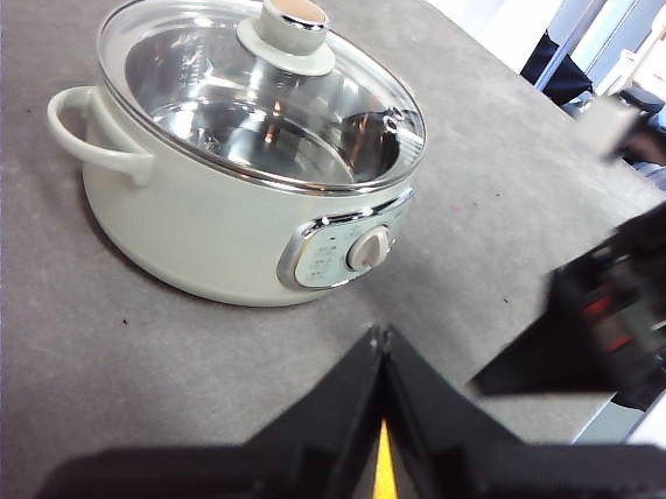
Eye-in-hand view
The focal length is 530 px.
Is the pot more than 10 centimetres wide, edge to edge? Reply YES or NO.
YES.
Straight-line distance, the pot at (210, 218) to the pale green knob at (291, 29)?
Best guess: 13.3 centimetres.
